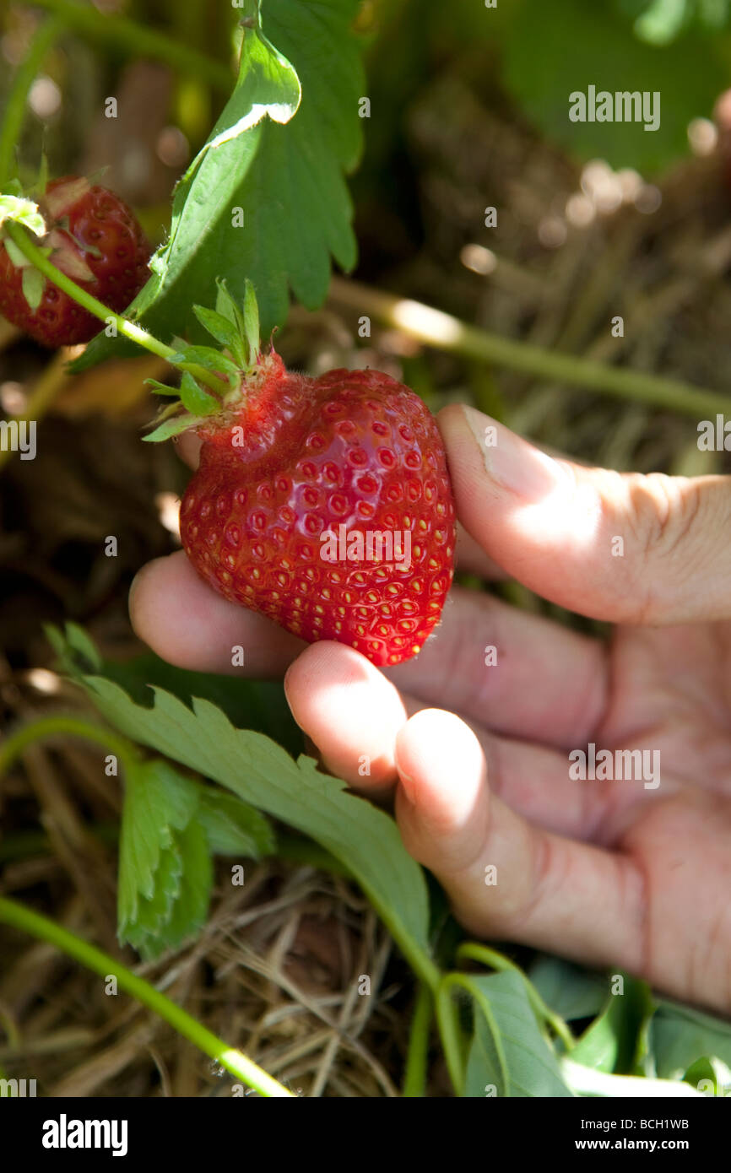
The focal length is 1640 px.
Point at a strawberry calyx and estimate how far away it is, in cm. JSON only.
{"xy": [217, 361], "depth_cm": 22.0}
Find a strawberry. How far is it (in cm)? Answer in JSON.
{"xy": [319, 502], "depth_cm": 22.6}
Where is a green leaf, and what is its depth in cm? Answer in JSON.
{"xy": [283, 797], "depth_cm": 24.5}
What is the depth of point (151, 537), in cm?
32.8
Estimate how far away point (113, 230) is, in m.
0.23
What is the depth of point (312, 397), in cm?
23.4
